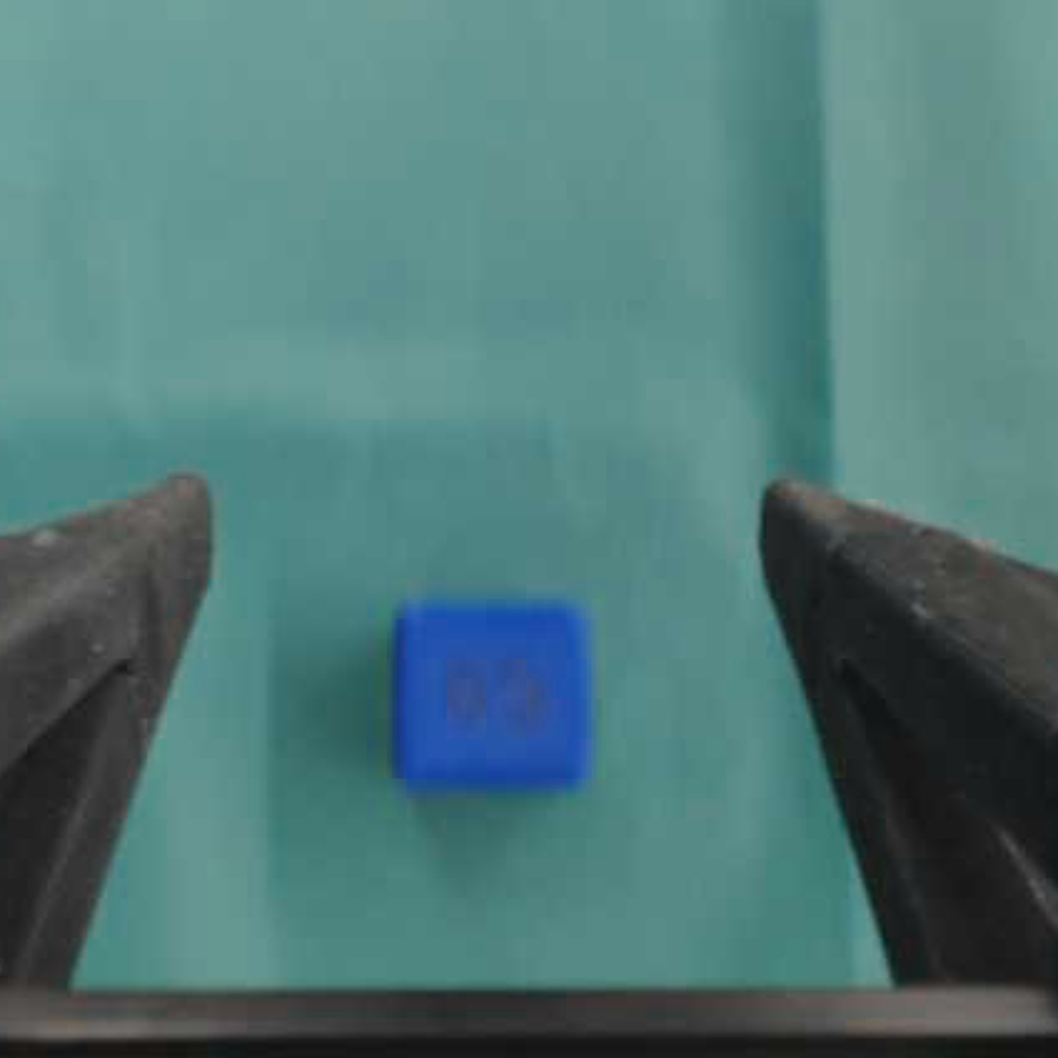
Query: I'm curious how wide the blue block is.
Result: 40mm.
